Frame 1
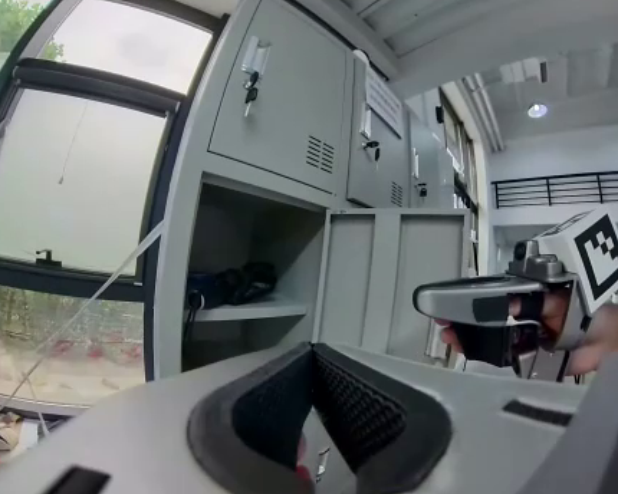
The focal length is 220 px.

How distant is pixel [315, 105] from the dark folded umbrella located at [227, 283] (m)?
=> Looks like 0.393 m.
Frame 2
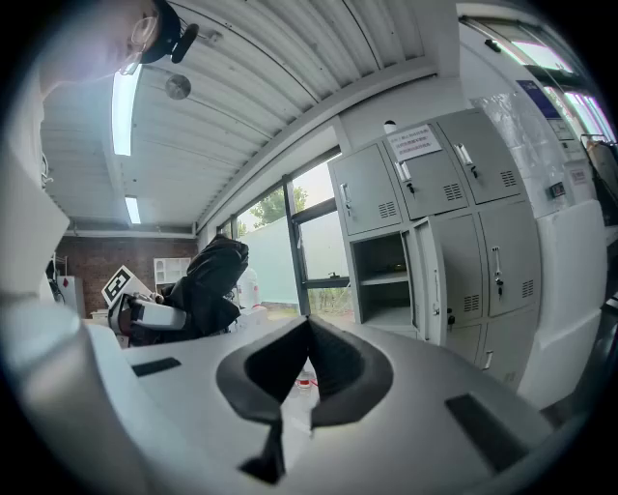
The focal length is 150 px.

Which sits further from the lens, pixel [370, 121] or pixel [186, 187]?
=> Pixel [186, 187] is more distant.
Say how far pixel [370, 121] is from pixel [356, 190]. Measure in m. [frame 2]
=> It's about 0.965 m.
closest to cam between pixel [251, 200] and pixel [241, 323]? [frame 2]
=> I'd say pixel [241, 323].
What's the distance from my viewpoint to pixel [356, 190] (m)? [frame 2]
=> The depth is 0.674 m.
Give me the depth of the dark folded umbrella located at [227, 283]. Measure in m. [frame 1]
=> 0.377 m or so.
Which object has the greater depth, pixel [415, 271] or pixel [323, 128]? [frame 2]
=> pixel [323, 128]
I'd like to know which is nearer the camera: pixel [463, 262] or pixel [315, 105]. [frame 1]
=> Looks like pixel [463, 262].
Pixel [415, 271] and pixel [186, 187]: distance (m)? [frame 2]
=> roughly 3.204 m
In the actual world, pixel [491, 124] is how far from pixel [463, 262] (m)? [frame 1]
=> Approximately 6.611 m.
